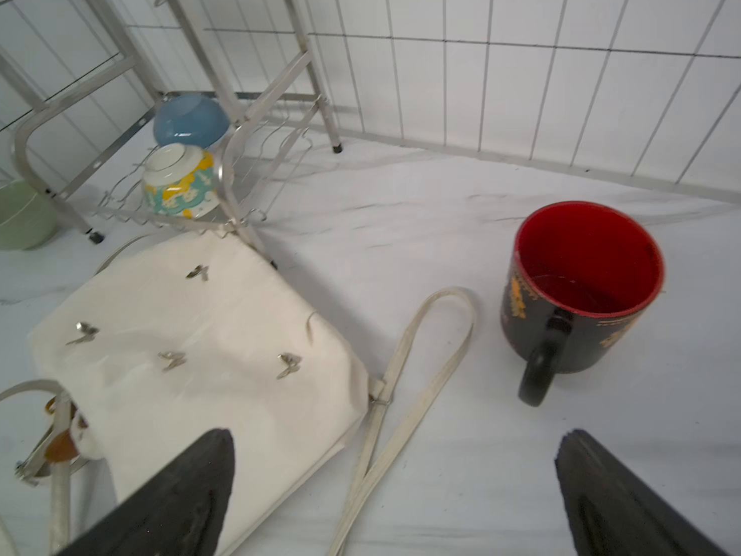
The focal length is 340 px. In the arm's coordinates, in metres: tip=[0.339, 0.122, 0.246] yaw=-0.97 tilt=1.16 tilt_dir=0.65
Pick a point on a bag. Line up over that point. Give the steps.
Bag: at (198, 350)
Where the gripper would land: (429, 518)
Offset right in the picture ≈ -0.223 m
Offset up in the picture ≈ 0.125 m
Picture right, in the arm's axes = (cos(yaw), sin(yaw)) = (cos(-0.97), sin(-0.97)) = (0.565, -0.825)
Picture up, in the arm's axes = (-sin(yaw), cos(yaw)) = (0.825, 0.565)
Move = offset right * picture right + offset up * picture up = -0.223 * (0.565, -0.825) + 0.125 * (0.825, 0.565) = (-0.023, 0.255) m
Target = tip + move = (0.339, 0.122) + (-0.023, 0.255) = (0.316, 0.377) m
Length of the move = sqrt((-0.023)^2 + 0.255^2) = 0.256 m
Lined up already (within 0.02 m)? 0.256 >= 0.02, so no
